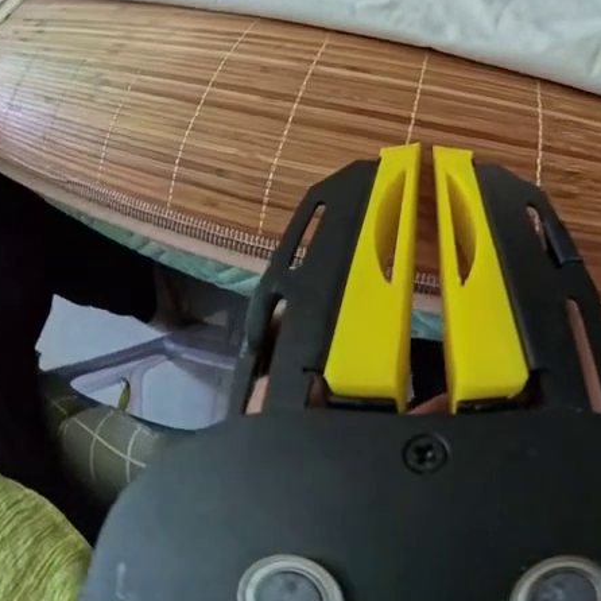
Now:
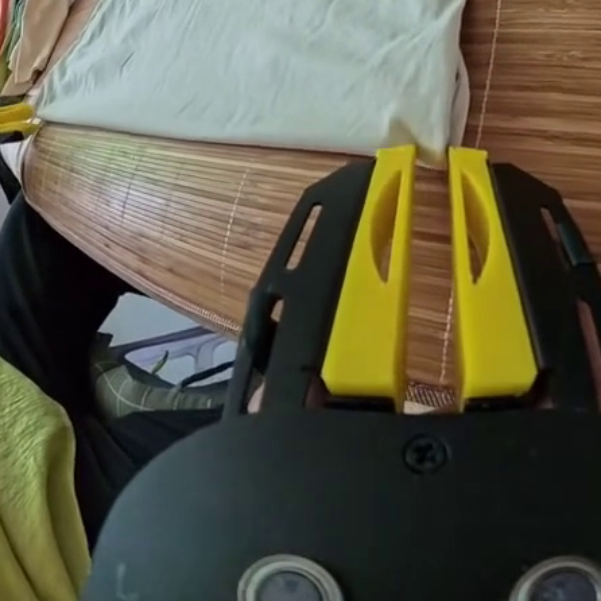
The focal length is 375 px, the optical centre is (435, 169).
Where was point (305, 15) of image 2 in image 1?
out of view
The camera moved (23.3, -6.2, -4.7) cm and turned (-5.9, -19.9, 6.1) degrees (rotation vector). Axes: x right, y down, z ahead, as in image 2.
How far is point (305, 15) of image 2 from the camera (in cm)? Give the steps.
In image 1: out of view, so can't triangulate
Estimated depth ≈ 25.6 cm
